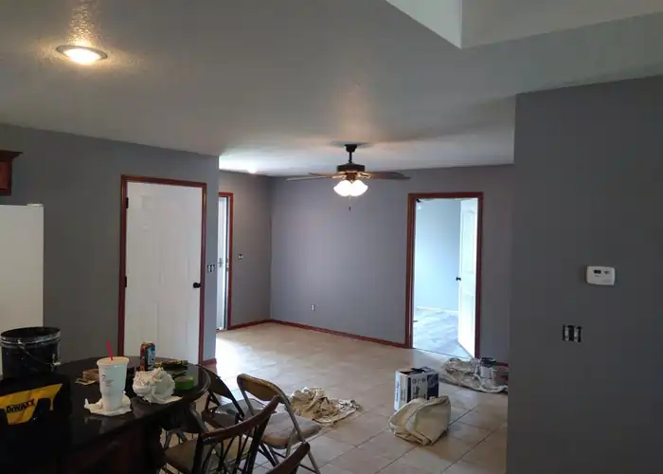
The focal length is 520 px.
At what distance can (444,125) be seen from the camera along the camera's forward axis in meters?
3.81

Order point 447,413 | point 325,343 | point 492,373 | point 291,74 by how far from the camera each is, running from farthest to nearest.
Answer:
point 325,343 > point 492,373 > point 447,413 > point 291,74

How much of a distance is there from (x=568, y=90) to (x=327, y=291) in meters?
5.42

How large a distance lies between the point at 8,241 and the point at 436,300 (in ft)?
25.2

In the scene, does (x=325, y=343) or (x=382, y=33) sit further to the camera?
(x=325, y=343)

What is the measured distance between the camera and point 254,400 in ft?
12.7

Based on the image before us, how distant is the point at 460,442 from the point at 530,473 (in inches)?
42.1

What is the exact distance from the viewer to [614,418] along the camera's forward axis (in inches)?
104

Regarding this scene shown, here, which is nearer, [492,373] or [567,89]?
[567,89]

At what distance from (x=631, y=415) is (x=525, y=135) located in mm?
1560

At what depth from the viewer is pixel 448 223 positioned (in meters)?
9.63

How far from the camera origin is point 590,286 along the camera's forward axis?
274 centimetres

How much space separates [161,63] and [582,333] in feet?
8.32

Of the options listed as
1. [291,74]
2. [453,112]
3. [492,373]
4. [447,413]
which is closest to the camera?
[291,74]

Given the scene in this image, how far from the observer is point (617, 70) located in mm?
2451

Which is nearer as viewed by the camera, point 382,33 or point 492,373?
point 382,33

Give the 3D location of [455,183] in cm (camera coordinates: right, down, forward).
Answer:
(157, -68, 655)

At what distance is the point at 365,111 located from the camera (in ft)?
11.0

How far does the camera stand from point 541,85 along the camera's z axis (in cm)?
274

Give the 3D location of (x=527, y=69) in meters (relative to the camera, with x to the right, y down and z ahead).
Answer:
(0.93, -0.79, 2.46)

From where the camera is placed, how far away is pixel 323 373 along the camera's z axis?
221 inches

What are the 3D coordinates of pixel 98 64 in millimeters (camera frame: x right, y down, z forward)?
(-1117, -822, 2471)

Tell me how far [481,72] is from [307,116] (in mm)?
1364
